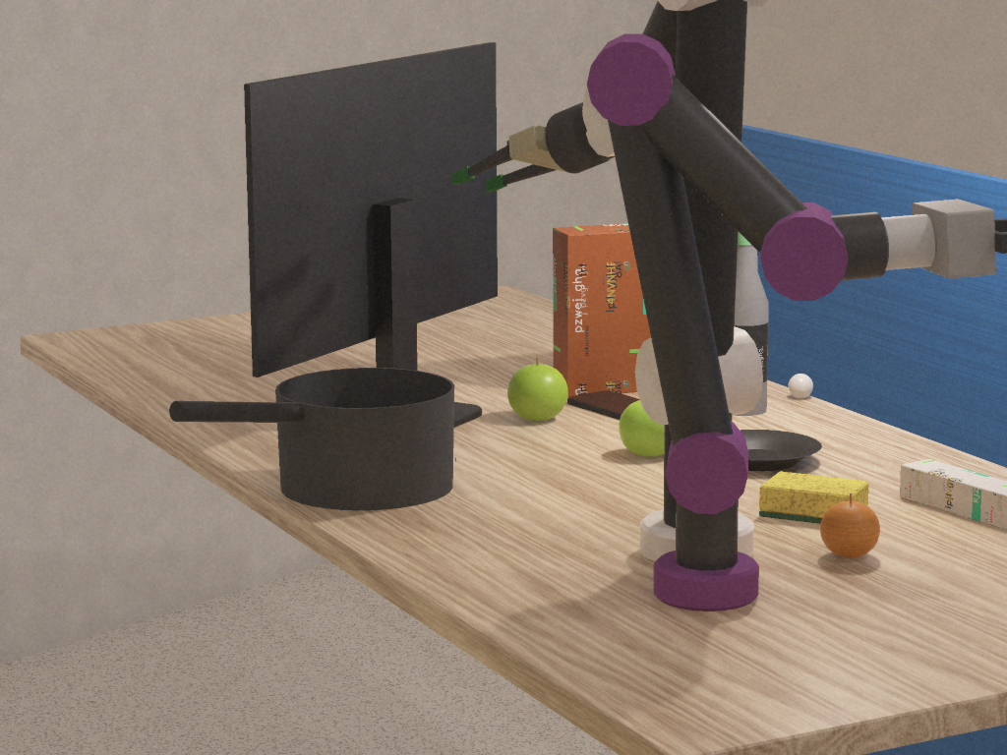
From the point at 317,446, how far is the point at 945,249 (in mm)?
789

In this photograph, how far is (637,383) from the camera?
2.549m

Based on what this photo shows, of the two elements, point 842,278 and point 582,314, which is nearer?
point 842,278

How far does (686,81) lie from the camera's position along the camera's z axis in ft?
7.981

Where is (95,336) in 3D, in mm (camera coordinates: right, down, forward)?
(-588, -59, 3632)

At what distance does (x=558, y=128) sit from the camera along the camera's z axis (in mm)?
2783

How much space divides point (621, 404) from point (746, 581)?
0.794 m

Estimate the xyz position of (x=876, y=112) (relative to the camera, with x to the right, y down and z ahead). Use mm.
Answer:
(880, -625, 5931)

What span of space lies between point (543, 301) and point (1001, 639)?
1.643 m

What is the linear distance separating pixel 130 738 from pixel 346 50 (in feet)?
5.506

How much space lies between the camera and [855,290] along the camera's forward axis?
357.5cm

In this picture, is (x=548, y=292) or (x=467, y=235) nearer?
(x=467, y=235)

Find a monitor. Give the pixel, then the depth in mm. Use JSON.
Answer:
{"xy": [369, 205], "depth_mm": 3022}

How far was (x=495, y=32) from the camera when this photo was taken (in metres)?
5.898

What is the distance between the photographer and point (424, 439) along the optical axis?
2749 mm

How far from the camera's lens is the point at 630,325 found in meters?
3.251

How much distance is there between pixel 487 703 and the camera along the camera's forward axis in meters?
4.854

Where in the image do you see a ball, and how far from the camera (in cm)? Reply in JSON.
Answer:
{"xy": [800, 385], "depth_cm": 321.8}

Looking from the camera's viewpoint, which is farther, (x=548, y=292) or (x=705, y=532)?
(x=548, y=292)
